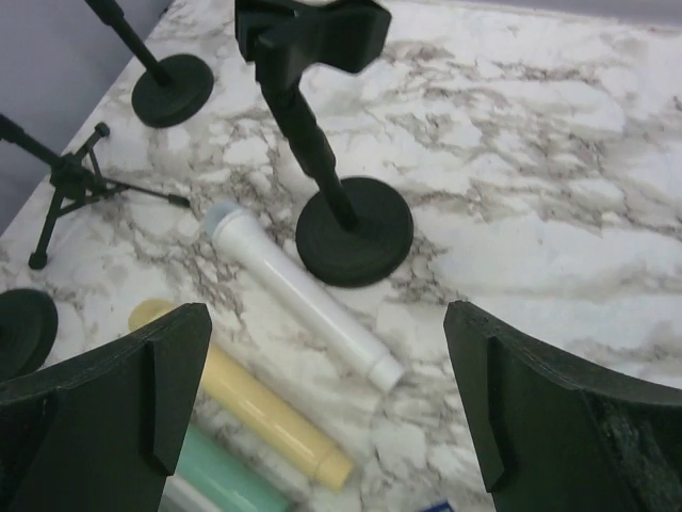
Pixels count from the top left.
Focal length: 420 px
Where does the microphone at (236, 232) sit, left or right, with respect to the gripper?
Left.
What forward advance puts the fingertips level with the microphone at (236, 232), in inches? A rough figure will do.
7 inches.
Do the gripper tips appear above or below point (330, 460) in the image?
Above.
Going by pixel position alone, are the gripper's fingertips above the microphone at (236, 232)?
No.
